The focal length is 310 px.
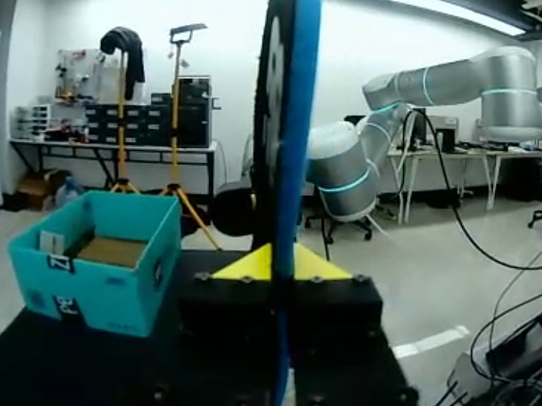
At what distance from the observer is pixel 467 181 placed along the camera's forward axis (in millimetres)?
3958

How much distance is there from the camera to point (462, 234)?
2851mm

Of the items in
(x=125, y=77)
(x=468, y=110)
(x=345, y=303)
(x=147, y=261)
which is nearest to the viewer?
(x=345, y=303)

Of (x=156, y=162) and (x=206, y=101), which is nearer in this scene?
(x=206, y=101)

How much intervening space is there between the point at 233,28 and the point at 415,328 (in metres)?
3.303

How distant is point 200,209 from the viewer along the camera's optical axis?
3.477 m

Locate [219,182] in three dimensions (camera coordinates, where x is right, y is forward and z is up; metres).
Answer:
(-0.589, 3.584, 0.223)

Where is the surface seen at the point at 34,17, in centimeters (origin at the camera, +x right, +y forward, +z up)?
(-319.5, 267.1, 219.9)

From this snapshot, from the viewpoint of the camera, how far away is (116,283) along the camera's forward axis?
0.471m

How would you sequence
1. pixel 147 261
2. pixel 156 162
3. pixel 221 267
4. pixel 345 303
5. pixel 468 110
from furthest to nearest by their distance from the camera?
pixel 468 110 > pixel 156 162 > pixel 221 267 > pixel 147 261 > pixel 345 303

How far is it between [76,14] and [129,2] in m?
0.837

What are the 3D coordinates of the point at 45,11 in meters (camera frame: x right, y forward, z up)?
(-3.211, 2.849, 2.407)

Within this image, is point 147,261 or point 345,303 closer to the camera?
point 345,303

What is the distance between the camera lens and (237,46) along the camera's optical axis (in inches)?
122.52

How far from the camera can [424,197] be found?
3.947 meters

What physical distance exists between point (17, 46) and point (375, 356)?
171.53 inches

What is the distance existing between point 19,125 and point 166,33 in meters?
2.176

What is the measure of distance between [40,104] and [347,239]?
13.375 ft

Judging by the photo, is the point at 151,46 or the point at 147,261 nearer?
the point at 147,261

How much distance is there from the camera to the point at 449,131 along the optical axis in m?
3.341

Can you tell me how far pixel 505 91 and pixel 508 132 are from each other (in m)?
0.076

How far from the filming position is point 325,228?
3.098 m

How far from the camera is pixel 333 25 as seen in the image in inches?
124.15
